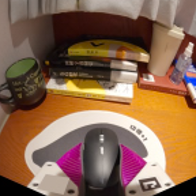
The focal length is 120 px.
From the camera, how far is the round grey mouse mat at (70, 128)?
about 8.9 in
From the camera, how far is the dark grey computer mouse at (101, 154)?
about 4.6 in
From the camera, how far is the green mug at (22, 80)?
about 7.8 in
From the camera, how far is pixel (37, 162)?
about 6.8 in
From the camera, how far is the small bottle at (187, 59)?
about 9.3 in
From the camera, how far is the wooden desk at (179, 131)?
about 8.7 in
